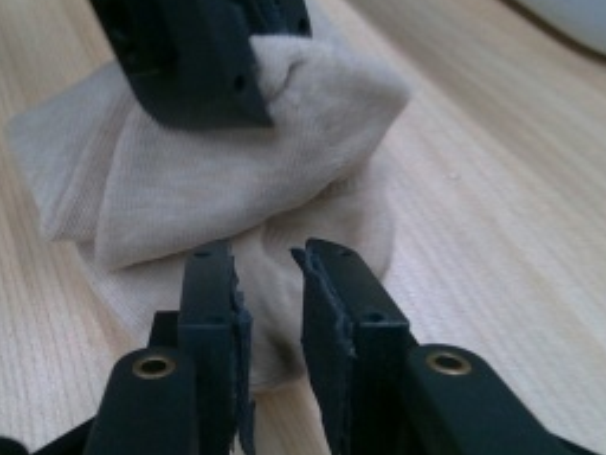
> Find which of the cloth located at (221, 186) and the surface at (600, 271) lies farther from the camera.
Looks like the surface at (600, 271).
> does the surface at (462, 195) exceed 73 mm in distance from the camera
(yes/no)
yes
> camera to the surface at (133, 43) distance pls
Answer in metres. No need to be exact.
Maybe 0.08 m.
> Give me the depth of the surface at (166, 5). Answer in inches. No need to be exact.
Estimated at 3 in.
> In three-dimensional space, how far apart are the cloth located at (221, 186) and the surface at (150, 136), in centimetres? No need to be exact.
I get 2 cm.
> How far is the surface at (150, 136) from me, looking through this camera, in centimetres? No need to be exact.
The surface at (150, 136) sits about 10 cm away.
